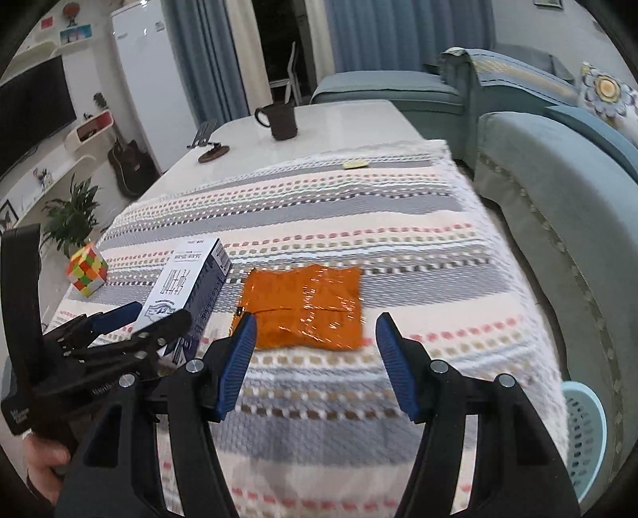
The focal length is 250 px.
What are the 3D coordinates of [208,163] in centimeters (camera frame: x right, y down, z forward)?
(-27.9, -24.4, 54.8)

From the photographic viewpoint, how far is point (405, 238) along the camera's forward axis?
9.66 inches

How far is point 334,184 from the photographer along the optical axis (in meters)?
0.342

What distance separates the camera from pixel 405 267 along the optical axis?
0.220 meters

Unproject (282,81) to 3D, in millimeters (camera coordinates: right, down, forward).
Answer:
(-443, -2233, 2469)

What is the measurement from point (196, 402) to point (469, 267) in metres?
0.236

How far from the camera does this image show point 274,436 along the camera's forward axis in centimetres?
13.6

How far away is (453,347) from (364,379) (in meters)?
0.073

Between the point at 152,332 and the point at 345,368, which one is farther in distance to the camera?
the point at 345,368

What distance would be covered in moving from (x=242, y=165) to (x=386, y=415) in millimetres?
502

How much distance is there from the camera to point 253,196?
35.8 cm

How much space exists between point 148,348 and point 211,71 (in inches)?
93.76

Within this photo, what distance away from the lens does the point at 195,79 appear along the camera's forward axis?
1576 millimetres

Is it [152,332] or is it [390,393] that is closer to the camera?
[152,332]

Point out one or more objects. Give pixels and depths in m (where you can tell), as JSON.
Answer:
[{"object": "light blue basket", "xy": [584, 434]}, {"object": "teal sofa", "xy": [558, 191]}, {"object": "crinkled orange wrapper", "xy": [307, 307], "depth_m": 0.192}, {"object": "carton", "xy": [188, 283], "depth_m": 0.199}]

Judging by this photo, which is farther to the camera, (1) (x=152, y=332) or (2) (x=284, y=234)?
(2) (x=284, y=234)

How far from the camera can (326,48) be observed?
4.773ft

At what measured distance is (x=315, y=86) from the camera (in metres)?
1.778
